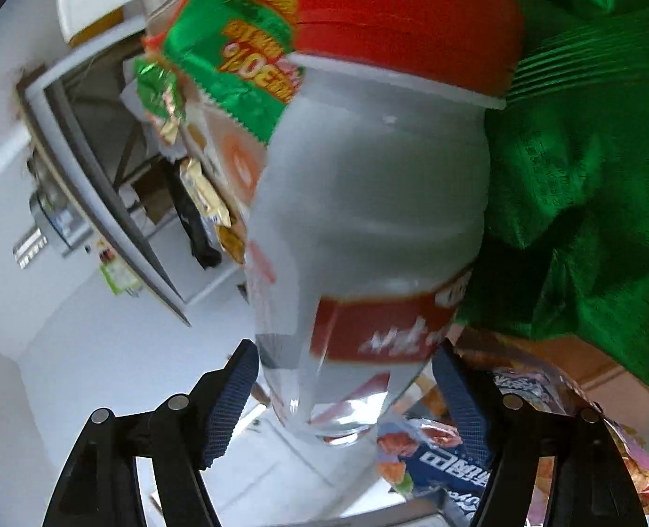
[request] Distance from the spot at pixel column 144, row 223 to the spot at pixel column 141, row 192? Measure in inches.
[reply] 7.3 inches
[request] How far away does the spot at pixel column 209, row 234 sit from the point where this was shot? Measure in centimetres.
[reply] 117.9 centimetres
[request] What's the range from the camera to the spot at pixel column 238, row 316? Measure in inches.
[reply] 67.5 inches
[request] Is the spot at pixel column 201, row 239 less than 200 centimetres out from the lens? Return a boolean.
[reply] True
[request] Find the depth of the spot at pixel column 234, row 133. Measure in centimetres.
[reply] 15.8 centimetres
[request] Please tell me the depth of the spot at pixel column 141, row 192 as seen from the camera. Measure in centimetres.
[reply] 143.8 centimetres
